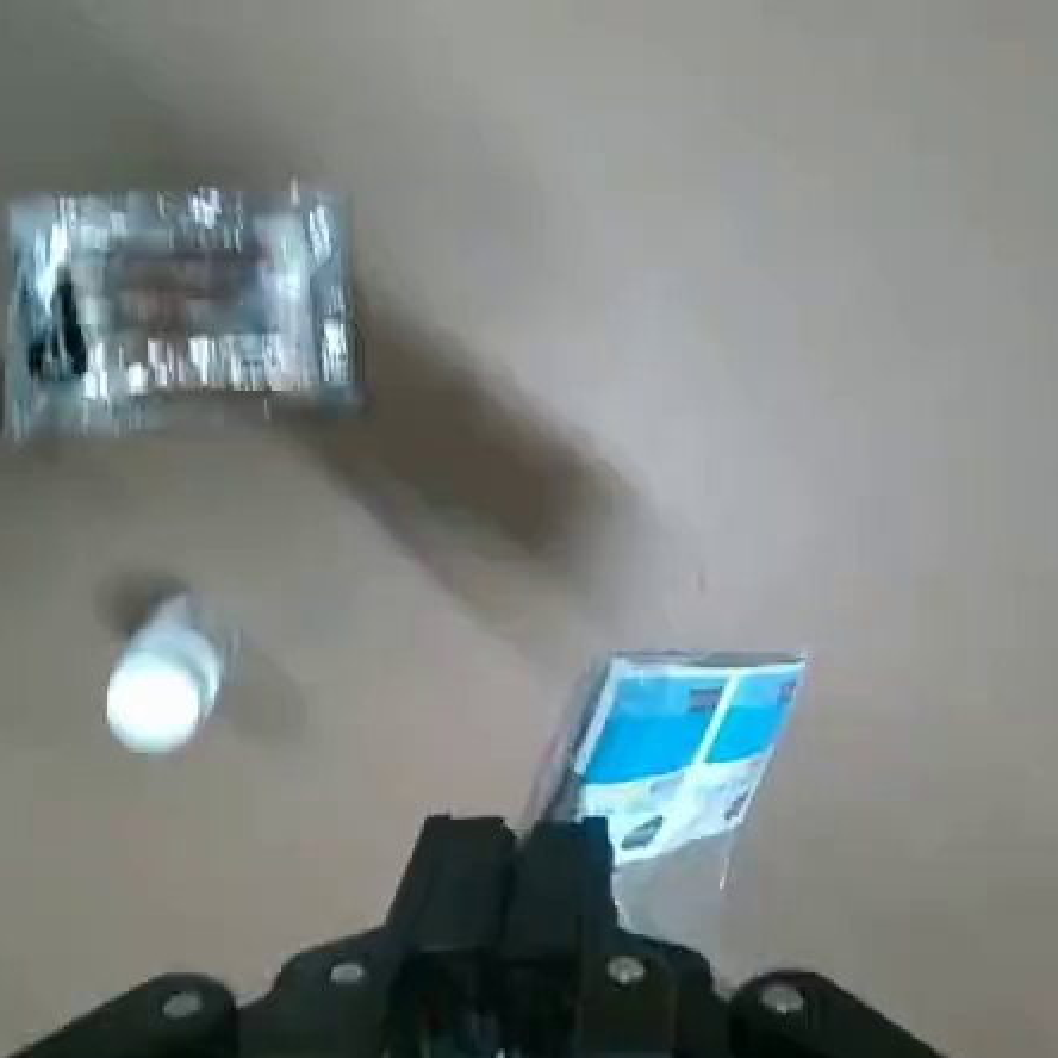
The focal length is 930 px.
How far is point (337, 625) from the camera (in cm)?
34.7
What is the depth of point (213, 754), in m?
0.36
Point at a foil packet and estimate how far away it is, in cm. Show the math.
Pixel: (179, 310)
Opposite edges: (8, 318), (353, 295)
Apparent span = √((353 − 8)² + (318 − 295)²) = 346 px
True span ≈ 11.1 cm
Distance from the camera = focal length × true span / apparent span = 930 × 11.1 / 346 = 29.8 cm
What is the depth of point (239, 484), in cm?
32.4
